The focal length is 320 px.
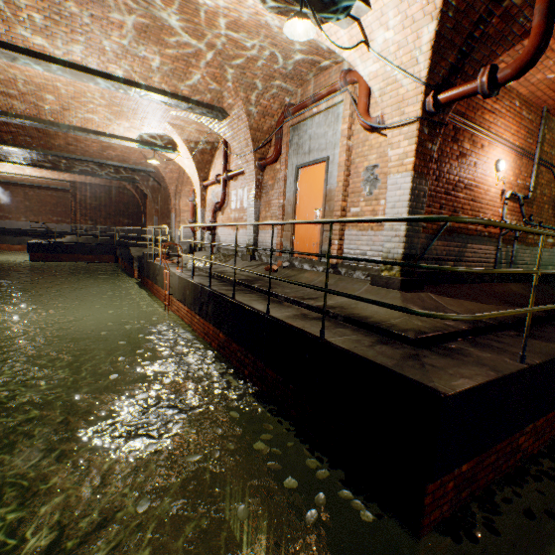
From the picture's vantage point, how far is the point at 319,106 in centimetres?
690

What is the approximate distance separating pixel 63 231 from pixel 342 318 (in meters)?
35.5

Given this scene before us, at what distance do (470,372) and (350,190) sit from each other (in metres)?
4.39

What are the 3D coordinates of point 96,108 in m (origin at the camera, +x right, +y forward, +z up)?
(-5.53, 10.20, 5.18)

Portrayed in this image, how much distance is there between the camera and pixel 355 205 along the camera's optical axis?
6.17 metres

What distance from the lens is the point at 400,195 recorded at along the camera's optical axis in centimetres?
505

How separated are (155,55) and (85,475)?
9893mm

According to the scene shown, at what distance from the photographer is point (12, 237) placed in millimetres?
28436

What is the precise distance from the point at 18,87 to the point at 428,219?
11656 millimetres

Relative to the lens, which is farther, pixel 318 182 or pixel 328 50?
pixel 318 182

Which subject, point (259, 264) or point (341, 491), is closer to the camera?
point (341, 491)

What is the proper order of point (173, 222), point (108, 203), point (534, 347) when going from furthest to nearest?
1. point (108, 203)
2. point (173, 222)
3. point (534, 347)

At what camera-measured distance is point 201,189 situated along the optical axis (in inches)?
532

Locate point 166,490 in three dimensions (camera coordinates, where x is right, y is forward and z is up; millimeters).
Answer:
(-2506, 7171, -4855)

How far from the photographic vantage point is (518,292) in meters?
6.79

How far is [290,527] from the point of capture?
13.4 feet

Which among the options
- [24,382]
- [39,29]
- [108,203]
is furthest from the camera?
[108,203]

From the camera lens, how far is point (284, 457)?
13.8 ft

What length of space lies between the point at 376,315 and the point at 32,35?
7982 mm

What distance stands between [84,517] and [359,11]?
10.6 m

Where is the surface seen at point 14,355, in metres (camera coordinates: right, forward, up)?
(-12.60, 15.71, -3.79)

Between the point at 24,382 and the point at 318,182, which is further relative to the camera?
the point at 24,382

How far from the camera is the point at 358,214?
6104 mm
